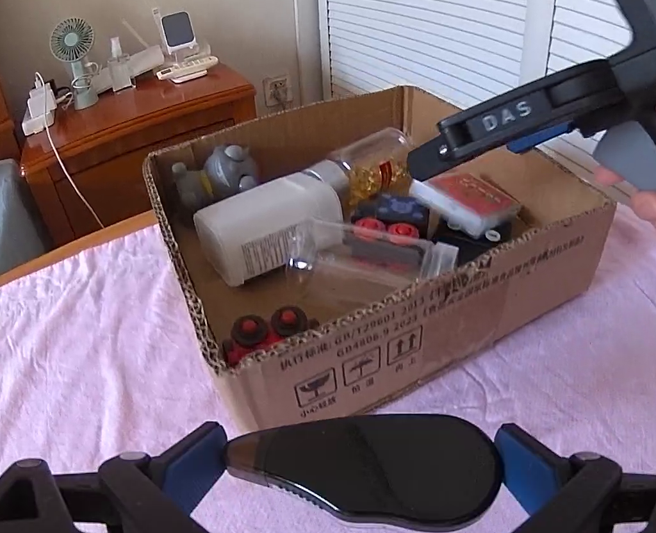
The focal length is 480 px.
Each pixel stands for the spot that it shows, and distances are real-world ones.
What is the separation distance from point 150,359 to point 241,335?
0.09m

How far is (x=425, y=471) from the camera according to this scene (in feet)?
0.38

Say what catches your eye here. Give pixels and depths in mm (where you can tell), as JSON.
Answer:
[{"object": "open cardboard box", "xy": [432, 335], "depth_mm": 235}, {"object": "pink cloth", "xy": [98, 348], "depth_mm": 303}, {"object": "clear empty jar", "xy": [355, 258]}]

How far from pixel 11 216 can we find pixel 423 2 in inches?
33.89

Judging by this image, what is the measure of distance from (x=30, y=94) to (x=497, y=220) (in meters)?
0.99

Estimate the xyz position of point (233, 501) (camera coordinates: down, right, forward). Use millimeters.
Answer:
(116, -49, 215)

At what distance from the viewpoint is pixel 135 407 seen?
0.26m

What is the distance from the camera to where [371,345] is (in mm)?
215

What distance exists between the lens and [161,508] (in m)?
0.07

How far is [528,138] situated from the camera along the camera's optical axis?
0.20 metres

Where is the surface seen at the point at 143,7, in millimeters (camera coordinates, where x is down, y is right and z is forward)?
(-664, -471, 1018)

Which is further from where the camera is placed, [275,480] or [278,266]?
[278,266]

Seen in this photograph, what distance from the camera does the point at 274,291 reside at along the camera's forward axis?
0.30 metres

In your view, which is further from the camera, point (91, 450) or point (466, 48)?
point (466, 48)

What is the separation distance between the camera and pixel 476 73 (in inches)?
31.65

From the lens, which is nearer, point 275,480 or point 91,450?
point 275,480

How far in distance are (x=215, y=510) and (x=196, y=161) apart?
0.894ft

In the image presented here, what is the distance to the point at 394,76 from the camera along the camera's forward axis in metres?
1.05
